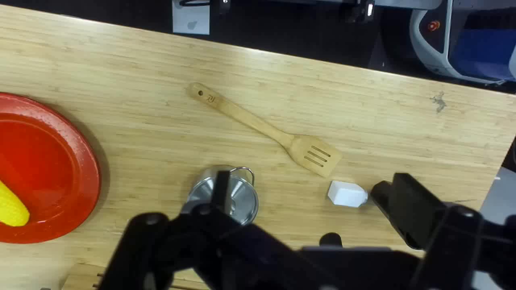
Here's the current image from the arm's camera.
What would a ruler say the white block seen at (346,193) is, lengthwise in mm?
75 millimeters

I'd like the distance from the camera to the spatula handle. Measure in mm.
472 millimeters

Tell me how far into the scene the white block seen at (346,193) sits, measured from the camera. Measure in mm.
557 millimeters

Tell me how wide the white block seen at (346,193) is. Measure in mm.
43 millimeters

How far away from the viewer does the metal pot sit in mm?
484 millimeters

